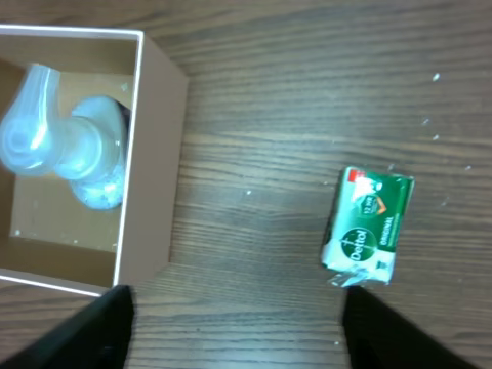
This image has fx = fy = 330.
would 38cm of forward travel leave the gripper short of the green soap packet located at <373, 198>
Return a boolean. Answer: false
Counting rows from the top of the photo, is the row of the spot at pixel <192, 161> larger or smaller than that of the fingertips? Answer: smaller
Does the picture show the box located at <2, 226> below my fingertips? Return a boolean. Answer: false
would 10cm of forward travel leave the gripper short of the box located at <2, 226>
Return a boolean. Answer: true
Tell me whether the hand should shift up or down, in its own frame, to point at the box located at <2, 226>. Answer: down
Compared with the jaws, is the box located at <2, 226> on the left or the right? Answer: left
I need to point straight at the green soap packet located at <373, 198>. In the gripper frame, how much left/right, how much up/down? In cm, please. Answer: 11.2cm right; 5.1cm down
